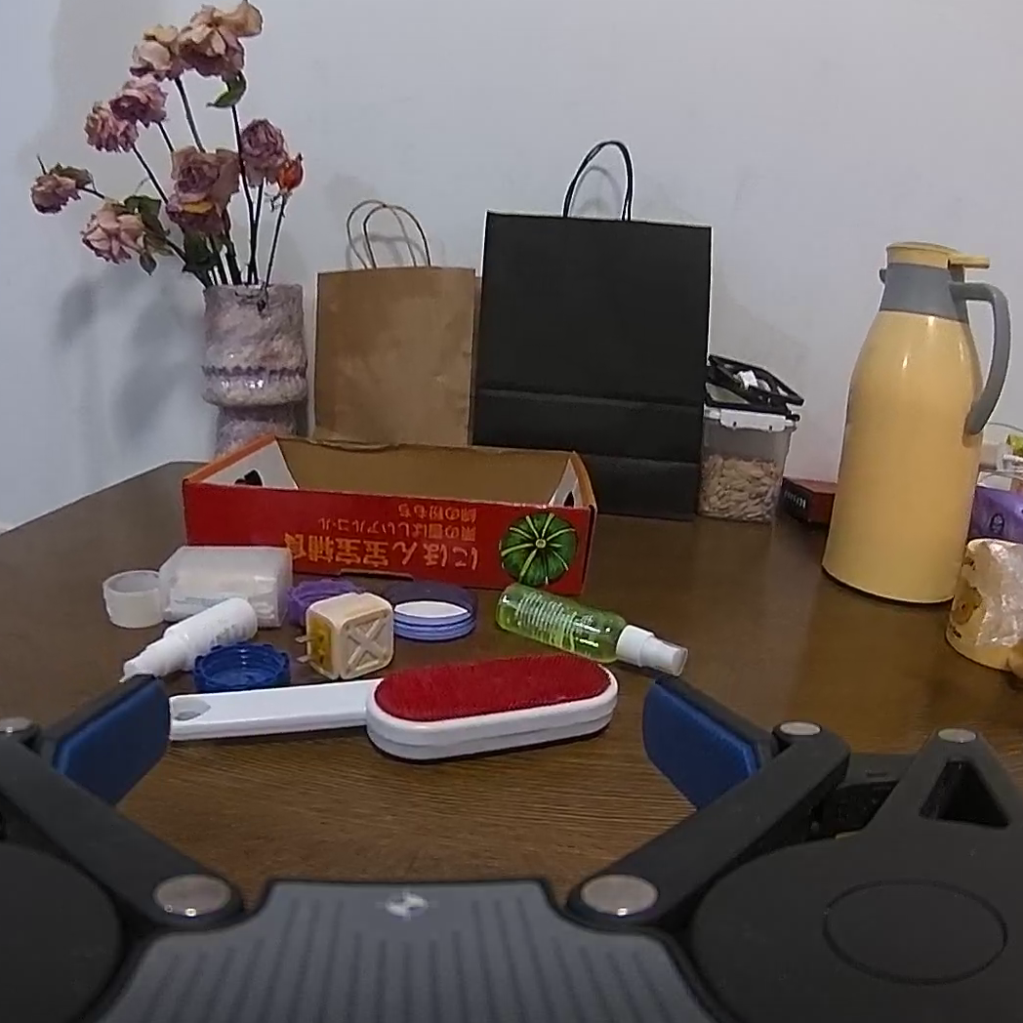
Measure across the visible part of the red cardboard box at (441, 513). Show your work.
Actual size ≈ 32.4 cm
Endpoints: (181, 493), (594, 526)
Size in the image = √((594 - 181)² + (526 - 493)²) = 414 px
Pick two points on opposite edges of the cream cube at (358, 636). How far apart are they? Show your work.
Actual size ≈ 5.2 cm
Endpoints: (304, 638), (393, 635)
Size in the image = √((393 - 304)² + (638 - 635)²) = 89 px
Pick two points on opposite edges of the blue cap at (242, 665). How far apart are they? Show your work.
Actual size ≈ 5.5 cm
Endpoints: (192, 669), (291, 663)
Size in the image = √((291 - 192)² + (669 - 663)²) = 99 px
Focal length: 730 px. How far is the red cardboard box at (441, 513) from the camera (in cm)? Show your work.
Depth = focal length · actual size / size in the image = 730 · 32.4 / 414 = 57.1 cm
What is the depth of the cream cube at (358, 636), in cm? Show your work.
Depth = focal length · actual size / size in the image = 730 · 5.2 / 89 = 42.7 cm
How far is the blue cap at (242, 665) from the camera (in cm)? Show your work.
Depth = focal length · actual size / size in the image = 730 · 5.5 / 99 = 40.6 cm
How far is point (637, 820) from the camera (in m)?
0.288
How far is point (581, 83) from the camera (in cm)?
76.7
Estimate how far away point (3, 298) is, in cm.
102.0
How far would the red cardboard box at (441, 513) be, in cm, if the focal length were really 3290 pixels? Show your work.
Depth = focal length · actual size / size in the image = 3290 · 32.4 / 414 = 257.5 cm
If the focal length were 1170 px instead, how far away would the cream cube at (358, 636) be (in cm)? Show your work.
Depth = focal length · actual size / size in the image = 1170 · 5.2 / 89 = 68.4 cm
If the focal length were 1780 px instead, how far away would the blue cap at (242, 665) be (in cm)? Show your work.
Depth = focal length · actual size / size in the image = 1780 · 5.5 / 99 = 98.9 cm
